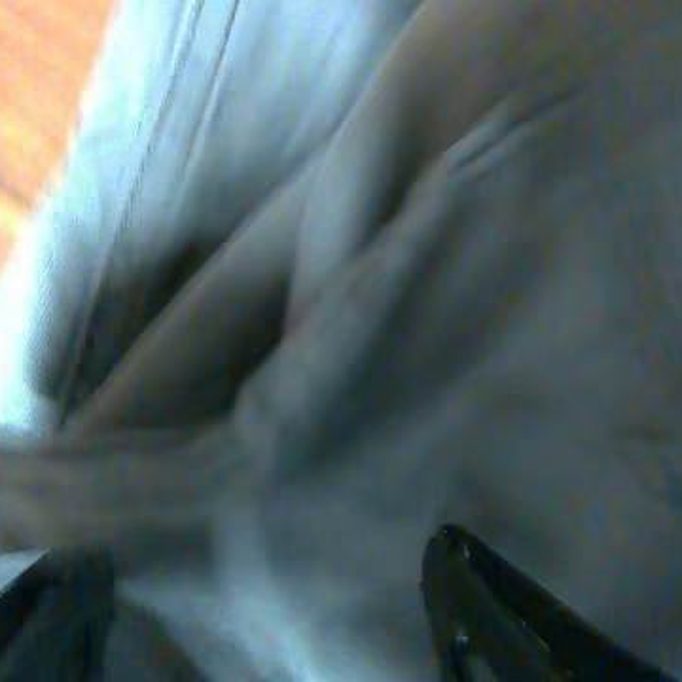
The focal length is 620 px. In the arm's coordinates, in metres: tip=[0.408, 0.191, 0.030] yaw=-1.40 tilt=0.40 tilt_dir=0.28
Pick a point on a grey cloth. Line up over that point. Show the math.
Grey cloth: pixel (436, 277)
Spot straight below the gripper: (271, 498)
Offset right in the image ≈ 0.032 m
Offset up in the image ≈ 0.045 m
Image right, in the arm's axes = (cos(yaw), sin(yaw)) = (cos(-1.40), sin(-1.40)) = (0.170, -0.985)
Image up, in the arm's axes = (-sin(yaw), cos(yaw)) = (0.985, 0.170)
Move = offset right × image right + offset up × image up = 0.032 × (0.170, -0.985) + 0.045 × (0.985, 0.170) = (0.050, -0.024) m
New position = tip + move = (0.408, 0.191) + (0.050, -0.024) = (0.458, 0.167) m
Distance to move = √(0.050² + (-0.024)²) = 0.055 m
Lined up before moving (within 0.02 m)? 0.055 ≥ 0.02, so no
